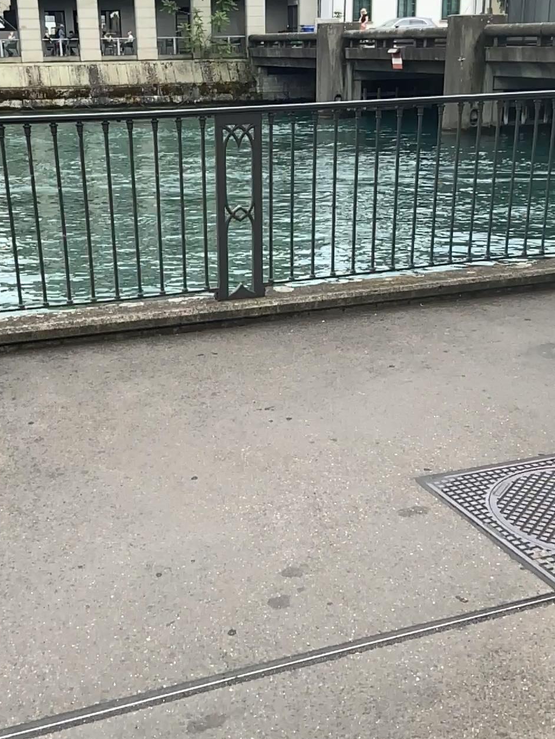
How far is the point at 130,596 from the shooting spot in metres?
2.56

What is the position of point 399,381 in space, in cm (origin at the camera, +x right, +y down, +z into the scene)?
(53, 5, 408)

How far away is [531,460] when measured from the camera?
3.31 meters

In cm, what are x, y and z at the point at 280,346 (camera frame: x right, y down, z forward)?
(1, -11, 455)

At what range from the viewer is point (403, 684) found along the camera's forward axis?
2192 mm

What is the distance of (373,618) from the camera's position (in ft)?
8.01

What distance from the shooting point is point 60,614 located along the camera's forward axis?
2.48 meters

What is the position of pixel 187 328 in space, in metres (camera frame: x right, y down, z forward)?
(-0.46, -0.21, 4.82)

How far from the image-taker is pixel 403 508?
3.02 meters

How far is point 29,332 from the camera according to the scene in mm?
4732

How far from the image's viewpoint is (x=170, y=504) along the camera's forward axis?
121 inches

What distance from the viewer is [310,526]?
2925 mm

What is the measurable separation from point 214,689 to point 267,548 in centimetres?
66
